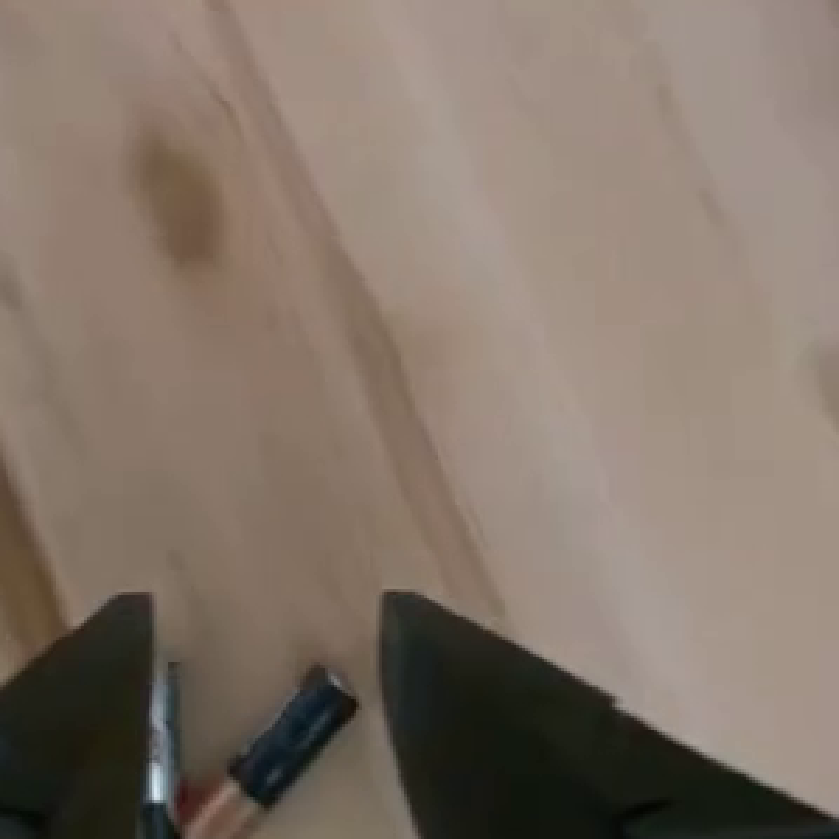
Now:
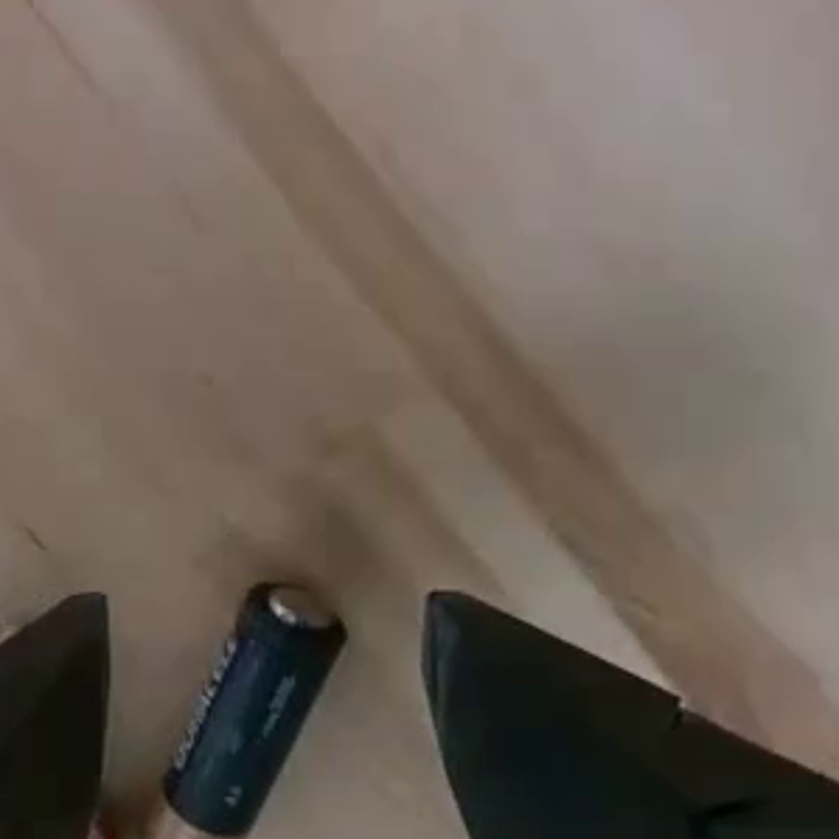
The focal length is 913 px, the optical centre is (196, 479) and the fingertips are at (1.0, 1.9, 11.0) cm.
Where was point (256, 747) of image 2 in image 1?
[296, 751]
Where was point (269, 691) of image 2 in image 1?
[313, 714]
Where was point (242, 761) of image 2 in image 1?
[284, 755]
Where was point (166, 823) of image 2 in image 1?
[224, 788]
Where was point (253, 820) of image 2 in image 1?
[277, 799]
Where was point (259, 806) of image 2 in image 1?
[283, 791]
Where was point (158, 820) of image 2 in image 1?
[219, 788]
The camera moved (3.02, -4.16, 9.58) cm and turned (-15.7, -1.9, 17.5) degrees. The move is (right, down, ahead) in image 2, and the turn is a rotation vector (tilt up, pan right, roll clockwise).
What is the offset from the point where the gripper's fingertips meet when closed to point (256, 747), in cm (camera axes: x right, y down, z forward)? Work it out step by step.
Same point in image 1: (296, 751)
Lens distortion: small
With the camera's turn undone = (296, 751) rotated by (15.7, 1.9, -17.5) degrees = (360, 452)
Shift in y = 452 - 747 = -295 px
Pixels from centre = 452 - 479 = -27 px
Depth = (focal length * move down - pixels from centre * move ahead) / shift = (913 * (-4.16) - (-27) * 9.58) / (-295) = (-3798.08 - (-258.66)) / (-295) = -3539.42 / (-295) = 12.0 cm
Right of the camera = (x - centre x) * depth / focal length = (256 - 196) * 12.0 / 913 = 0.8 cm
Down from the camera = (y - centre y) * depth / focal length = (747 - 479) * 12.0 / 913 = 3.5 cm
Offset = (right, down, depth) - fingertips = (0.8, 3.5, 12.0) - (1.0, 1.9, 11.0) = (-0.2, 1.6, 1.0) cm
Would closing now pinch that exact spot? no
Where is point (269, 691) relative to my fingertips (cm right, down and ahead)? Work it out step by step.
Same point in image 1: (313, 714)
Lens distortion: small
With the camera's turn undone = (313, 714) rotated by (15.7, 1.9, -17.5) degrees = (367, 414)
Shift in y = 414 - 691 = -277 px
Pixels from centre = 414 - 479 = -65 px
Depth = (focal length * move down - pixels from centre * move ahead) / shift = (913 * (-4.16) - (-65) * 9.58) / (-277) = (-3798.08 - (-622.7)) / (-277) = -3175.38 / (-277) = 11.5 cm
Right of the camera = (x - centre x) * depth / focal length = (269 - 196) * 11.5 / 913 = 0.9 cm
Down from the camera = (y - centre y) * depth / focal length = (691 - 479) * 11.5 / 913 = 2.7 cm
Offset = (right, down, depth) - fingertips = (0.9, 2.7, 11.5) - (1.0, 1.9, 11.0) = (-0.1, 0.8, 0.5) cm
Would closing now pinch that exact spot? yes
